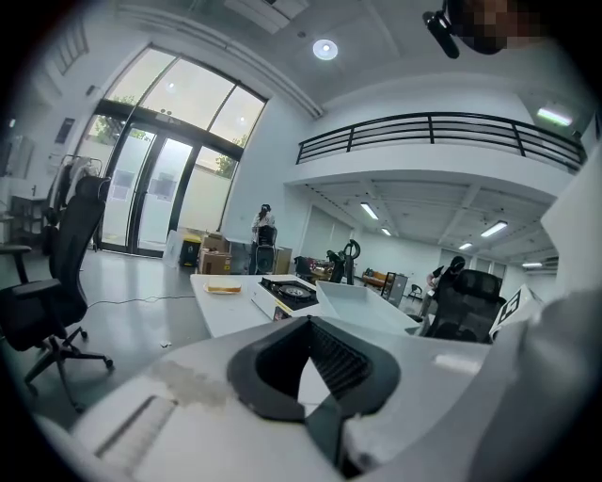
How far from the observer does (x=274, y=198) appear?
326.0cm

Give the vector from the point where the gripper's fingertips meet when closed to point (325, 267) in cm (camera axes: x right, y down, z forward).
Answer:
(72.6, 78.9, 488.9)

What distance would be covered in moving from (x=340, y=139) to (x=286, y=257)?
10.252ft

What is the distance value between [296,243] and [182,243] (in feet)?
9.122

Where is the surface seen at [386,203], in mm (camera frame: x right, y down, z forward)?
(2100, -1056, 3338)

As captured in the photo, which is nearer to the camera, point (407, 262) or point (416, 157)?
point (416, 157)

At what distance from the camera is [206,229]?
260.0 cm

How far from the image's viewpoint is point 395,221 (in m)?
4.366

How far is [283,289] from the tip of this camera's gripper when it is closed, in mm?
395

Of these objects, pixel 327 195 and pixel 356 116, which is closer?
pixel 356 116

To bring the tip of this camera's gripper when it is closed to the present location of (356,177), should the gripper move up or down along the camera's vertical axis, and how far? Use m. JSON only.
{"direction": "up", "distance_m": 1.207}

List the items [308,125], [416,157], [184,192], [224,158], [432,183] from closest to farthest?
[416,157]
[432,183]
[184,192]
[224,158]
[308,125]

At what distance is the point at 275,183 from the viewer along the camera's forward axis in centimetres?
318.0

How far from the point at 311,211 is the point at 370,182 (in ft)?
6.911

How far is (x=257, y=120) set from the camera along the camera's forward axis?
2.644 metres

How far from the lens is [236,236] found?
2833mm

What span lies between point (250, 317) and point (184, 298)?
166.6 cm

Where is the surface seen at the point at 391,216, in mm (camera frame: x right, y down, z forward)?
(2746, -871, 4078)

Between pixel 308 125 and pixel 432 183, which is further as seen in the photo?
pixel 308 125

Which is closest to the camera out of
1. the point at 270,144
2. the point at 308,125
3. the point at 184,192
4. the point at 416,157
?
the point at 416,157

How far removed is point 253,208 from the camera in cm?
297.1

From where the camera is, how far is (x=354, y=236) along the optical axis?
603.1 centimetres

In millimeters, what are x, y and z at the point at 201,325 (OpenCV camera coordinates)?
(-1002, 784, 1085)

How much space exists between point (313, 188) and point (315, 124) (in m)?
1.878

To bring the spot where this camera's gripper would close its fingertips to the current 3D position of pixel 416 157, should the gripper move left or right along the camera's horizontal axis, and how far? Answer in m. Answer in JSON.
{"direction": "right", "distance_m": 1.455}

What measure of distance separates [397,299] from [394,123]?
412.6 cm

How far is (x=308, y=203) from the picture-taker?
4.061 m
